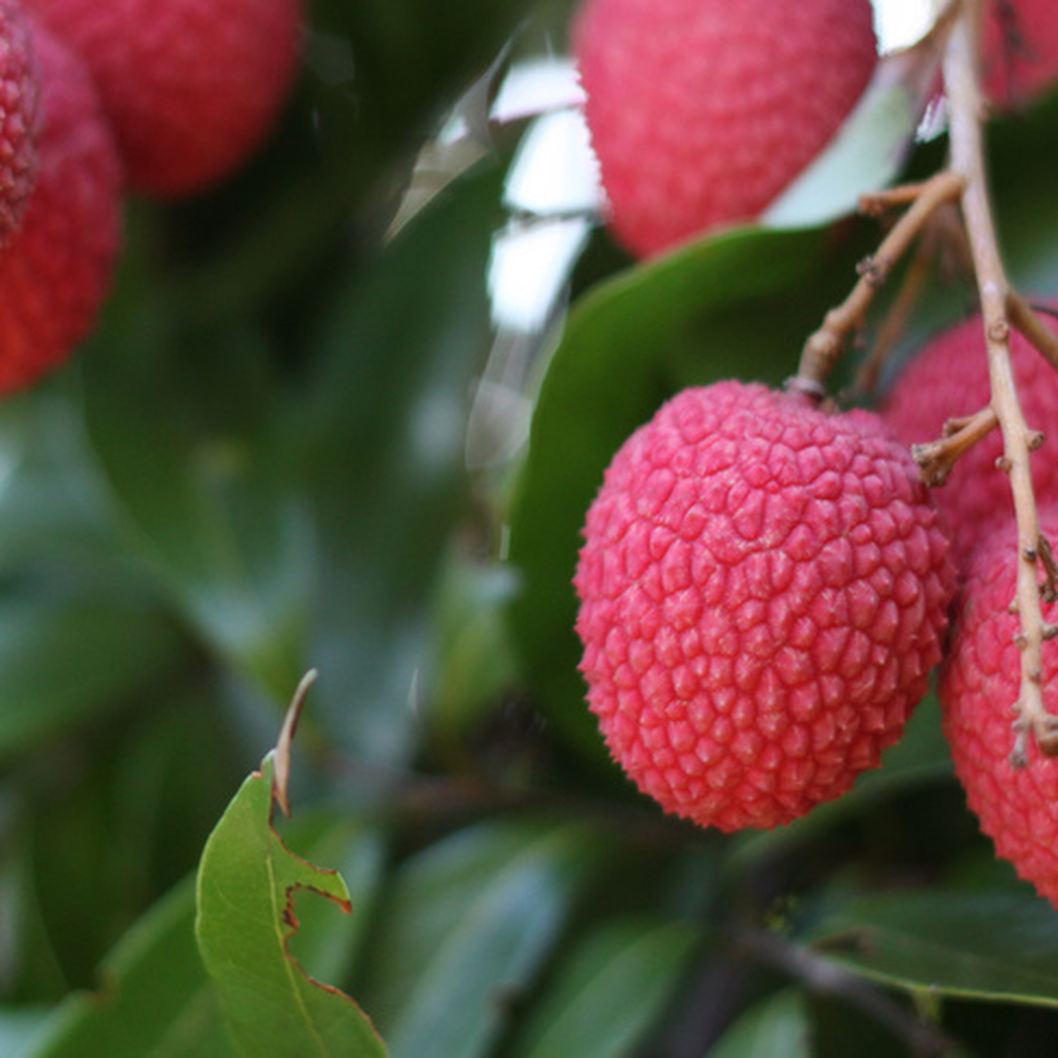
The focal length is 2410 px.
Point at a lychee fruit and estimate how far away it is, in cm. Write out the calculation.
Pixel: (759, 605)
Endpoints: (728, 830), (781, 392)
Apparent span = √((781 - 728)² + (830 - 392)²) = 441 px
Real span ≈ 3.5 cm
Depth = focal length × real span / apparent span = 2410 × 3.5 / 441 = 19.1 cm
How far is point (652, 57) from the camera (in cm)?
23.3
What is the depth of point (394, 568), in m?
0.295
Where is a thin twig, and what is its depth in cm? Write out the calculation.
Pixel: (872, 276)
Endpoints: (798, 392), (941, 172)
Apparent span = √((941 - 798)² + (392 - 172)²) = 262 px
Real span ≈ 2.2 cm
Depth = focal length × real span / apparent span = 2410 × 2.2 / 262 = 20.2 cm
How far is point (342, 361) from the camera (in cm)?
30.2
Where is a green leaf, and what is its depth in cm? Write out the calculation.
Pixel: (626, 385)
Endpoints: (513, 628), (757, 229)
Apparent span = √((757 - 513)² + (628 - 229)²) = 468 px
Real span ≈ 4.4 cm
Depth = focal length × real span / apparent span = 2410 × 4.4 / 468 = 22.7 cm
